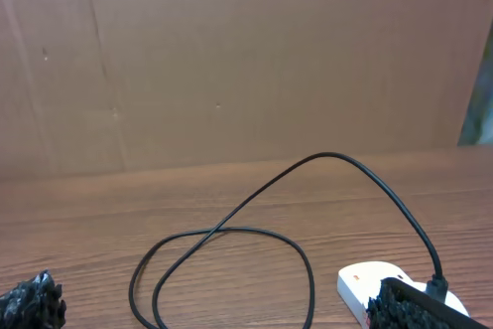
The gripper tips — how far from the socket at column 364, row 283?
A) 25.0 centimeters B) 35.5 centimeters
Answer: A)
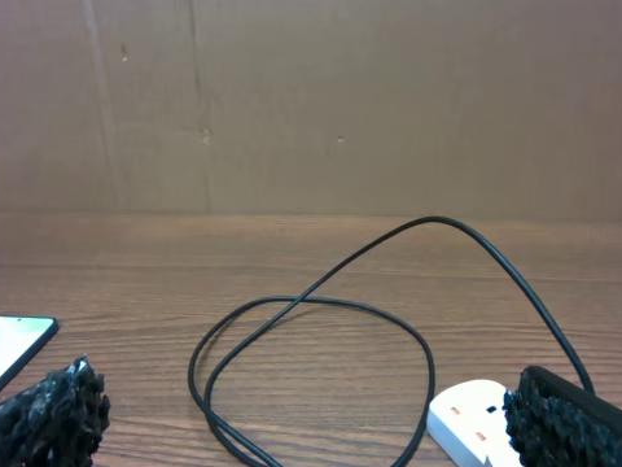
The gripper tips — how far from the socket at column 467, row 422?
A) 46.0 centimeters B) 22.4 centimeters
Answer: B)
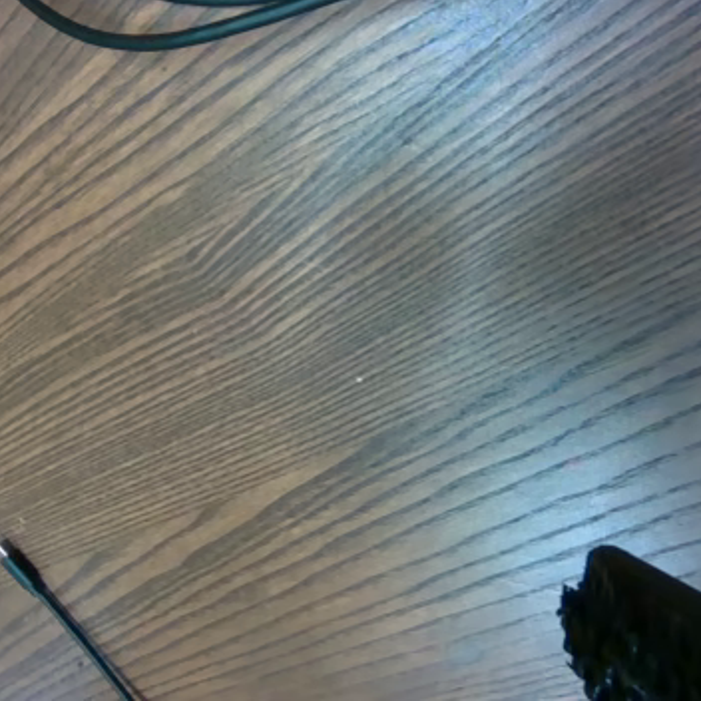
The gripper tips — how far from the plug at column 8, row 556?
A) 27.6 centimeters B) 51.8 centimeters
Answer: A)
